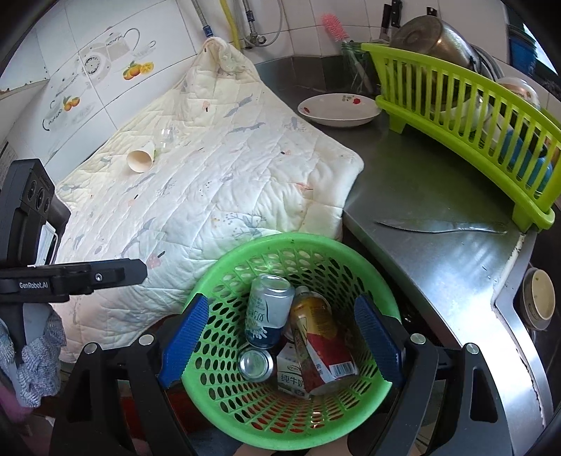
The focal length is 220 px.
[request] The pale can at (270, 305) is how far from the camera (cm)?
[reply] approx. 29.3 centimeters
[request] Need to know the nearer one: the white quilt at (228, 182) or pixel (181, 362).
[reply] pixel (181, 362)
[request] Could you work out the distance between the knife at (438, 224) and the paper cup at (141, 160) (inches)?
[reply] approx. 25.2 inches
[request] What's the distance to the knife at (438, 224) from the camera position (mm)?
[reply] approx. 216 millimeters
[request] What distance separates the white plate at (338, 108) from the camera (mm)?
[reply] approx. 430 millimeters
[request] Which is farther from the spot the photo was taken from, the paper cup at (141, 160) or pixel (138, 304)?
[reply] the paper cup at (141, 160)
